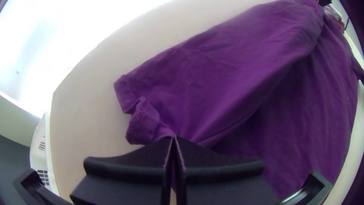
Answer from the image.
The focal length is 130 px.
Distance, the t-shirt at (228, 75) to the spot at (141, 16)? -> approximately 29.2 cm
Tell me which of the spot at (72, 44) and the spot at (144, 153) is more distant from the lens. -> the spot at (72, 44)
From where this photo was taken, how far away is the t-shirt at (228, 75)? -> approximately 13.8 cm
